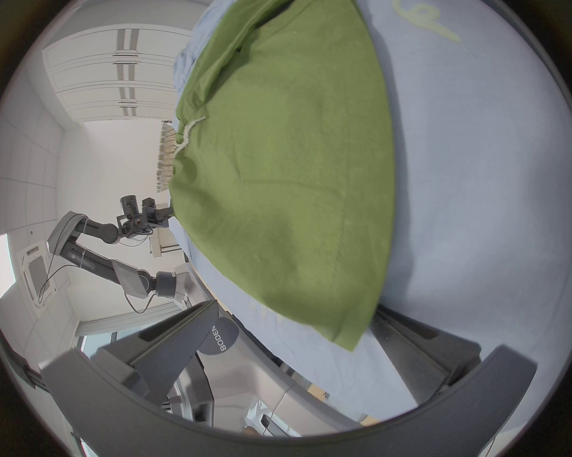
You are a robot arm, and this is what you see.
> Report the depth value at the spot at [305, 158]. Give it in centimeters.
8.3
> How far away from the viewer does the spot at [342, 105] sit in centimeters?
6.2
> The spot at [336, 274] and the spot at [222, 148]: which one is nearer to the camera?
spot at [336, 274]
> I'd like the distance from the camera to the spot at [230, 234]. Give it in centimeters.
13.2
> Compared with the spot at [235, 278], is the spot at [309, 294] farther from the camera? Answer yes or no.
no
